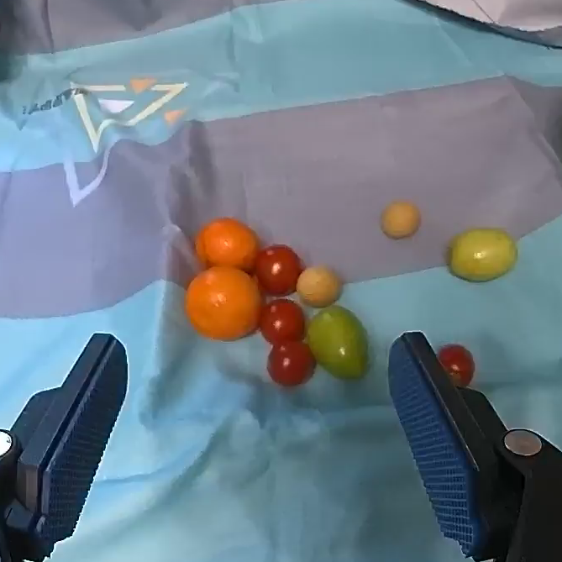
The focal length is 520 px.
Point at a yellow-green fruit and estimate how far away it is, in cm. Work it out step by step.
Location: (481, 254)
Edges: (482, 228), (482, 281)
Size in the image = 281 - 228 = 53 px
Physical size: about 3.3 cm
Depth = focal length * physical size / size in the image = 520 * 3.3 / 53 = 32.4 cm
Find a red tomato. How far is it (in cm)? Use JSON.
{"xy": [275, 266], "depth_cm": 32.2}
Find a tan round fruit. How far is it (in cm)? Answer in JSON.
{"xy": [317, 285], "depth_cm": 31.3}
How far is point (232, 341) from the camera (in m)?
0.308
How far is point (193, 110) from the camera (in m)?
0.475
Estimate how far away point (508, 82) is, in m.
0.412
